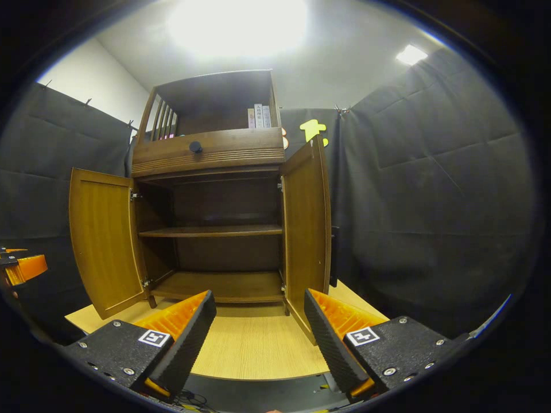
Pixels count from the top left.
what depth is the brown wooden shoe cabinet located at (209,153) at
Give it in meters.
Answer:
roughly 0.540 m
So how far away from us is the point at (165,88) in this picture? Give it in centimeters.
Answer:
roughly 59.3 cm
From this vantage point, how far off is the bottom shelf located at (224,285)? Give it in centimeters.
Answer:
roughly 68.6 cm
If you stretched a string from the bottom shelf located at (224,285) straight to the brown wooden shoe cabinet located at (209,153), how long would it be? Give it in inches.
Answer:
roughly 23.2 in
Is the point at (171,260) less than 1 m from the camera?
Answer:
yes
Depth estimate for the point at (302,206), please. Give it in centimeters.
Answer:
roughly 40.3 cm
